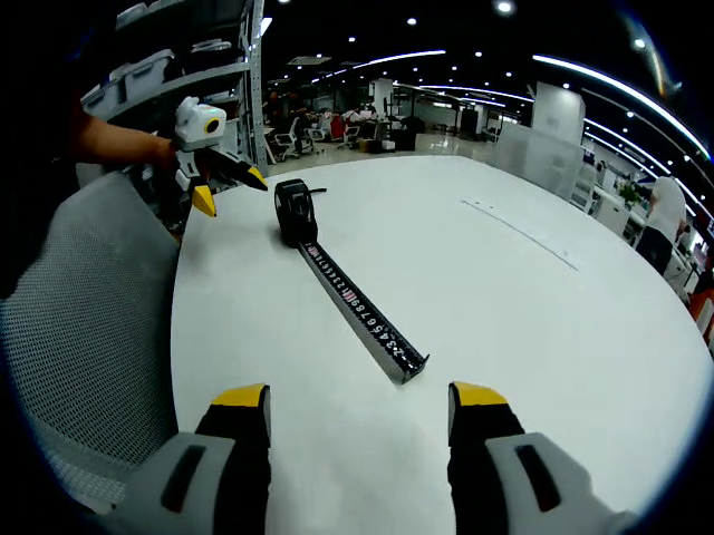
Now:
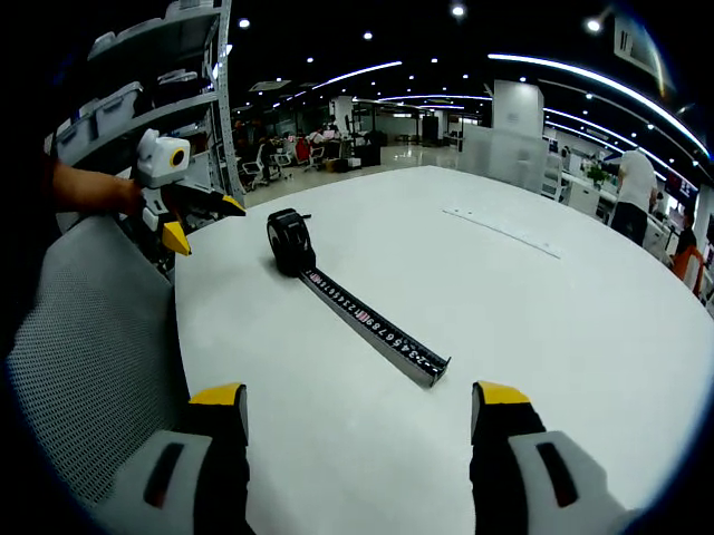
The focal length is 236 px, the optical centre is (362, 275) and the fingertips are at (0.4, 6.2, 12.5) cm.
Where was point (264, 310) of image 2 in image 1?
[261, 278]
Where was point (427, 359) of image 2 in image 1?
[405, 352]
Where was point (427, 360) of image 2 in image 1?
[404, 353]
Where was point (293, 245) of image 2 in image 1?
[295, 216]
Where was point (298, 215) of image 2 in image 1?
[305, 186]
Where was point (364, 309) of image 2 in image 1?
[352, 288]
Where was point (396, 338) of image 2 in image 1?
[378, 324]
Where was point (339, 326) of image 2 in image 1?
[326, 302]
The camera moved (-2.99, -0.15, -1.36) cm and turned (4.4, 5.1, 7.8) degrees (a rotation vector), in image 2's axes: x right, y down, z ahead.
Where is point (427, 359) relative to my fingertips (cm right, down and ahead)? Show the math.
In image 1: (405, 352)
Lens distortion: too large to triangulate
Estimated depth ≈ 19.5 cm
Right of the camera ≈ 5.8 cm
Down from the camera ≈ 7.4 cm
Offset = (right, down, depth) - fingertips = (5.8, 7.4, 19.5) - (0.4, 6.2, 12.5) = (5.4, 1.2, 7.0) cm
Between the fingers? no
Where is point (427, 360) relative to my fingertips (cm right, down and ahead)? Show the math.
In image 1: (404, 353)
Lens distortion: too large to triangulate
Estimated depth ≈ 19.4 cm
Right of the camera ≈ 5.8 cm
Down from the camera ≈ 7.5 cm
Offset = (right, down, depth) - fingertips = (5.8, 7.5, 19.4) - (0.4, 6.2, 12.5) = (5.4, 1.3, 6.9) cm
Between the fingers? no
